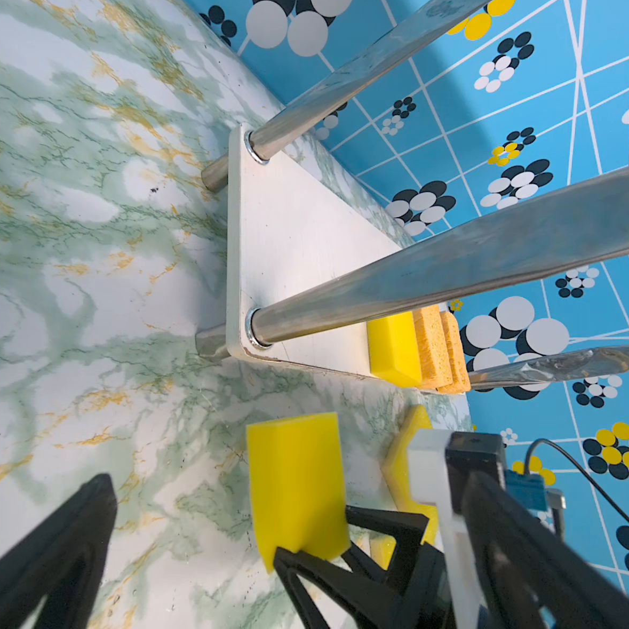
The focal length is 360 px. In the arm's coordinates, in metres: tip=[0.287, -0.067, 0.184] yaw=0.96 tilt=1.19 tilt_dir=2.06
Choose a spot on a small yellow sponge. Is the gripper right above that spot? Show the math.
Small yellow sponge: at (395, 367)
Where the gripper would land: (41, 499)
Offset right in the image ≈ 0.256 m
Offset up in the image ≈ 0.106 m
Image right, in the arm's axes = (cos(yaw), sin(yaw)) = (cos(0.96), sin(0.96)) = (0.574, 0.819)
Image up, in the arm's axes = (-sin(yaw), cos(yaw)) = (-0.819, 0.574)
Move = offset right × image right + offset up × image up = 0.256 × (0.574, 0.819) + 0.106 × (-0.819, 0.574) = (0.060, 0.271) m
Goal = tip + move = (0.287, -0.067) + (0.060, 0.271) = (0.347, 0.204) m
Length of the move = √(0.060² + 0.271²) = 0.278 m
Lined up (within 0.02 m)? 0.278 ≥ 0.02, so no
